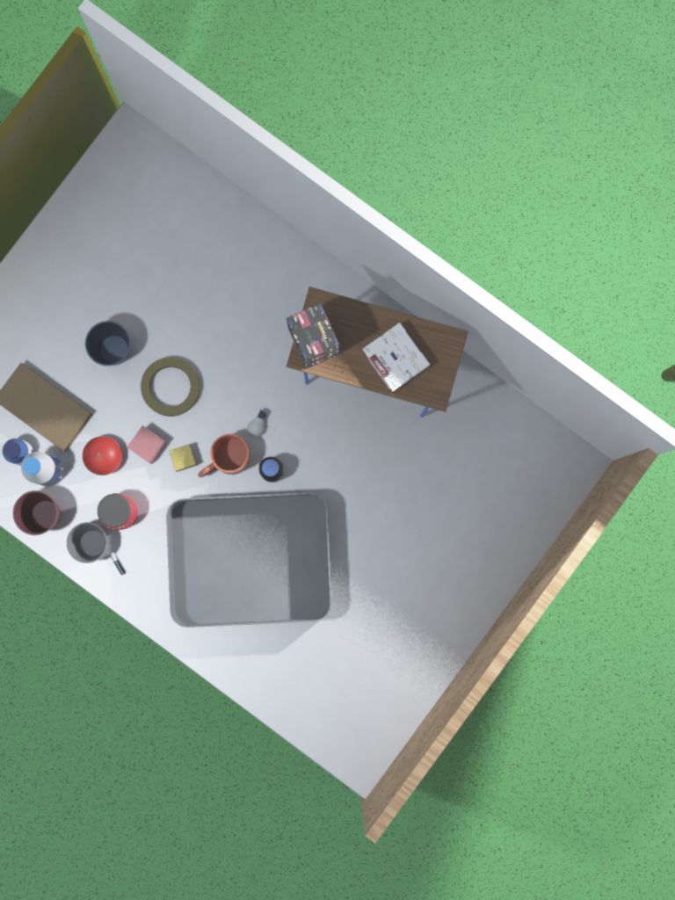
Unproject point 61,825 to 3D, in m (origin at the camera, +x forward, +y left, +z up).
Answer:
(3.591, 0.614, -0.835)

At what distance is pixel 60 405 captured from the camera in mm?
2984

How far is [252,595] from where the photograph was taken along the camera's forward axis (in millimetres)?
2995

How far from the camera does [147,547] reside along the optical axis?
3.003 meters

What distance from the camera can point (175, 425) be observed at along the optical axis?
3.019m

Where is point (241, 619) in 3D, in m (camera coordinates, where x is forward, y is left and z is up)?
(2.992, 0.178, -0.313)

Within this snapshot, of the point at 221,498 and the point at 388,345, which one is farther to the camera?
the point at 221,498

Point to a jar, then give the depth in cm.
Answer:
(117,511), 290.6 cm

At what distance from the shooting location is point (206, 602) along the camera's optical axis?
2994mm

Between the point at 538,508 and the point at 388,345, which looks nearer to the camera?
the point at 388,345

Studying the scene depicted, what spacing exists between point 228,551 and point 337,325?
0.525 m

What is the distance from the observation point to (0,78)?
145.87 inches

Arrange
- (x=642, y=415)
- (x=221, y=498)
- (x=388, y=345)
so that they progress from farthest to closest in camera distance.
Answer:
(x=221, y=498) > (x=388, y=345) > (x=642, y=415)

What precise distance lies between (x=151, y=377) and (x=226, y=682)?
581mm

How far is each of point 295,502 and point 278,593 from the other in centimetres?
17.2

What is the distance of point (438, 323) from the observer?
2.725 m

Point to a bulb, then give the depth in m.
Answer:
(257, 424), 2.989 m

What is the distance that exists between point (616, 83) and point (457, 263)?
0.556 meters

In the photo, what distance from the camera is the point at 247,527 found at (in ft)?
9.853
